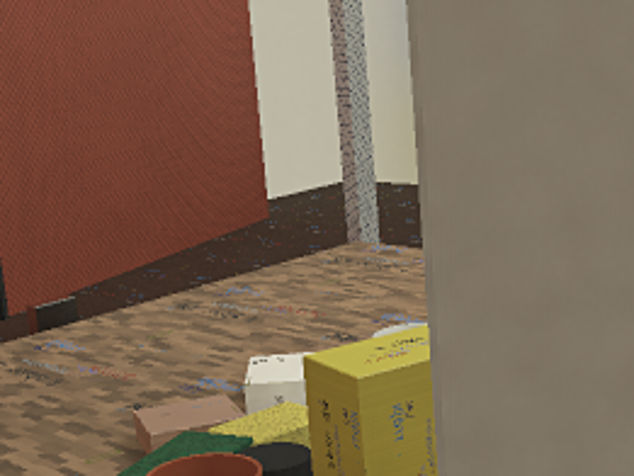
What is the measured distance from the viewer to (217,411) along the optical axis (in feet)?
3.624

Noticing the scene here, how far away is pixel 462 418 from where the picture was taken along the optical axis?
336mm

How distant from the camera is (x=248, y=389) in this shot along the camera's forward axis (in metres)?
1.144

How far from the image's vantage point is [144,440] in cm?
109.2
